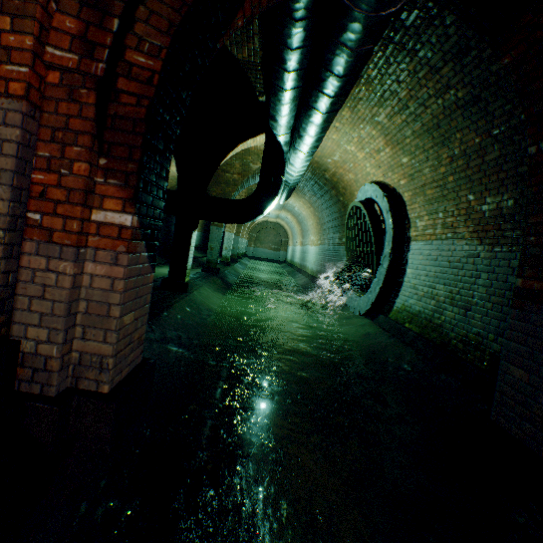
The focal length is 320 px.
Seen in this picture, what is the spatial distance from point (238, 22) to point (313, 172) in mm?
9194

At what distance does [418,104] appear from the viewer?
502cm

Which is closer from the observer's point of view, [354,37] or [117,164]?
[117,164]

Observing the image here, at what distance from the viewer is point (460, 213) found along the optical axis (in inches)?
196

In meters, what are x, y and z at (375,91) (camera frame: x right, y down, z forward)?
(1.77, -3.11, 5.43)

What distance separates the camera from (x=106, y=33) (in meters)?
1.91

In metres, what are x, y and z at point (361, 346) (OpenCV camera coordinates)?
(1.71, 1.42, 6.34)

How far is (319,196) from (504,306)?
10.5 metres

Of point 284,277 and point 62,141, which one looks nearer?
point 62,141

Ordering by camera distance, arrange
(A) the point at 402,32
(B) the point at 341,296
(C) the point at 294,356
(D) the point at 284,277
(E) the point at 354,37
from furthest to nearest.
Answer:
(D) the point at 284,277 → (B) the point at 341,296 → (C) the point at 294,356 → (A) the point at 402,32 → (E) the point at 354,37

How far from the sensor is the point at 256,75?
546cm

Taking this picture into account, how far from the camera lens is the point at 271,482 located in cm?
256

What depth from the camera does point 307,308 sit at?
10061 millimetres

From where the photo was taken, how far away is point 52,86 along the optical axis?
1.94 m

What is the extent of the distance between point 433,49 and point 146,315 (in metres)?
4.68

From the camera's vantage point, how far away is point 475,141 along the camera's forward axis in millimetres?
4448

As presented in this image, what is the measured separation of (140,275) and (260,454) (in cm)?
186

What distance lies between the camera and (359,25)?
279 centimetres

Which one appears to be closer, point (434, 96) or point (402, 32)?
point (402, 32)

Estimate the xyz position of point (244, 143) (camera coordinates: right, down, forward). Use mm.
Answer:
(-695, -3252, 7911)

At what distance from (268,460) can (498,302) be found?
3.31 meters

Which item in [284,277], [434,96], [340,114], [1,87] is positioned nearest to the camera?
[1,87]

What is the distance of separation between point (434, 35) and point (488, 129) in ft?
4.42
